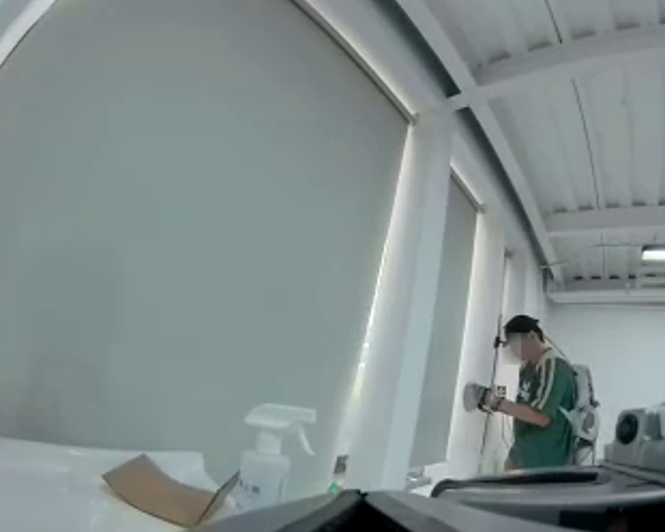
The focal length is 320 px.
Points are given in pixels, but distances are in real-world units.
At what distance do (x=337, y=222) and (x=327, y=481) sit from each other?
3.621 ft

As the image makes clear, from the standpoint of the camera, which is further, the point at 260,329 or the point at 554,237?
the point at 554,237

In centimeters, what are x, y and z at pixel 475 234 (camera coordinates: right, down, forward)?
(110.8, -27.3, 242.1)

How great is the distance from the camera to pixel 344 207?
1392 mm

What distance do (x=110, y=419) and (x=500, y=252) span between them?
2601 millimetres

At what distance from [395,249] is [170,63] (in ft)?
3.823

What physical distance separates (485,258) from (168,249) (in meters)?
2.197

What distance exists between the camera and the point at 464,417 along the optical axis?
1.938m

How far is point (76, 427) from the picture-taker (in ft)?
2.034

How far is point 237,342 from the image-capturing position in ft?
3.220

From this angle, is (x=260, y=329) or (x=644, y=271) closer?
(x=260, y=329)

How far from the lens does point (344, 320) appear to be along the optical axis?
52.55 inches

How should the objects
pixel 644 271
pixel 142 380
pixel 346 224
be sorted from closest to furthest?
pixel 142 380
pixel 346 224
pixel 644 271

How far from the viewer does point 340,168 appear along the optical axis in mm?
1397

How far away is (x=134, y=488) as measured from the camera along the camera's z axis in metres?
0.453

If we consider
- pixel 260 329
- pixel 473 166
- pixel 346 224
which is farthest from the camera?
pixel 473 166

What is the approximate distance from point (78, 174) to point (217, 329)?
0.565 meters

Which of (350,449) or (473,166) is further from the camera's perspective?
(473,166)

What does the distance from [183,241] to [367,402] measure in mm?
972

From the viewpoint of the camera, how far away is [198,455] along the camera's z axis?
0.649 meters

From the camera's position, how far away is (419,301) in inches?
56.34

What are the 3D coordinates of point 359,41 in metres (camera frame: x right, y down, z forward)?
(0.110, -1.109, 1.488)

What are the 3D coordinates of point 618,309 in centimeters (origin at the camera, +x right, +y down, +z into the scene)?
(315.3, 34.5, 278.3)
